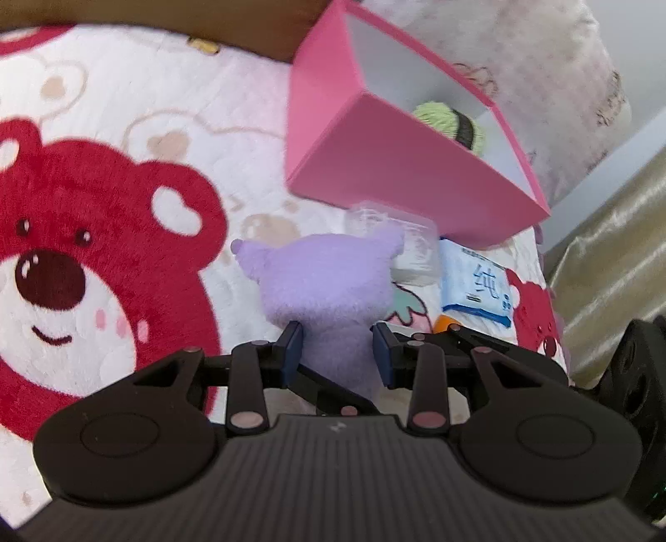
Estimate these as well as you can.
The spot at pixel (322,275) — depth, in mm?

160 mm

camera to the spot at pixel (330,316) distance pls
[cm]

15.1 cm

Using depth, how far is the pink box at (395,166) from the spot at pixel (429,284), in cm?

13.0 cm

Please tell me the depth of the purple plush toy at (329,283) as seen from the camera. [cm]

15.7 cm

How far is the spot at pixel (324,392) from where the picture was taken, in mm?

125 mm

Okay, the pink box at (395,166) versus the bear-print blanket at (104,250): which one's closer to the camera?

the bear-print blanket

